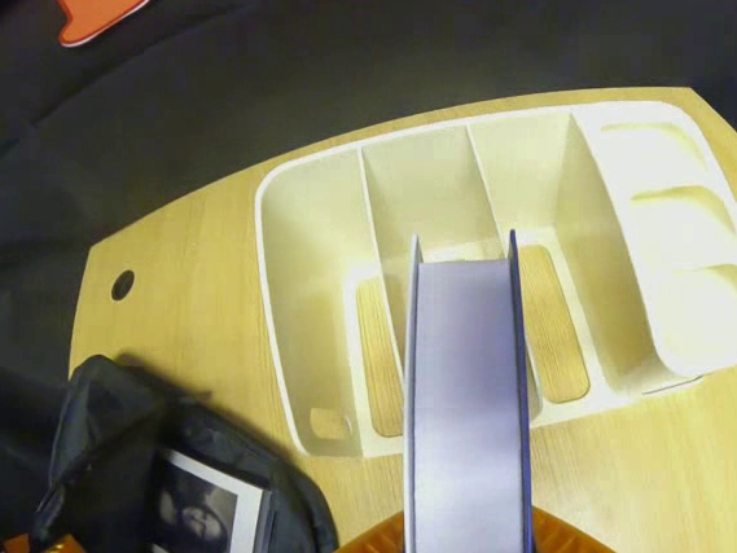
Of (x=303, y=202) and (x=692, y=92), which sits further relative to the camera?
(x=692, y=92)

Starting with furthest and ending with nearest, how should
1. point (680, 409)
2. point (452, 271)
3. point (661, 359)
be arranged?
1. point (680, 409)
2. point (661, 359)
3. point (452, 271)

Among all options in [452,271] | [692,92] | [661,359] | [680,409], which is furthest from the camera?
[692,92]

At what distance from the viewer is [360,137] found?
572mm

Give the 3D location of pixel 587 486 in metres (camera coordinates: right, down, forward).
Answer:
(0.183, 0.201, 0.276)

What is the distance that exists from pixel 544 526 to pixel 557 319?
0.29 m

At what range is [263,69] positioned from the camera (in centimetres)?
41.5

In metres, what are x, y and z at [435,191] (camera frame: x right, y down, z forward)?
(0.053, -0.082, 0.340)

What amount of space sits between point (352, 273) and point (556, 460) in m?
0.29

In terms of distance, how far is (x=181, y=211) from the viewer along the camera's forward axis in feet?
2.07

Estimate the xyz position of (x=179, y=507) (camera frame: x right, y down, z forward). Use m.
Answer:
(-0.223, 0.260, 0.350)

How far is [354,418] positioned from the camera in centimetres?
36.7

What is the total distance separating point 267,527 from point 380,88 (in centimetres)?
57.3

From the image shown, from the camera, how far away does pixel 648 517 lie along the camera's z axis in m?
0.24

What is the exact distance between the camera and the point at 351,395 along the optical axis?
382 millimetres

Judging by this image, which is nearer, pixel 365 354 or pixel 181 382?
pixel 365 354

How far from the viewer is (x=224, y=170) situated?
1.982ft

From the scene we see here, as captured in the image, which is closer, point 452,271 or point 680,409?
point 452,271

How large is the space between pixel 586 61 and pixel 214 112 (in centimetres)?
47.6

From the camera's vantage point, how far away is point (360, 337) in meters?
0.42

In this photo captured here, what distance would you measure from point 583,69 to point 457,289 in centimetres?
53.0

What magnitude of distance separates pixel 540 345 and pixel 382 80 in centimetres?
39.9

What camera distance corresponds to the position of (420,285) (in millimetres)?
128
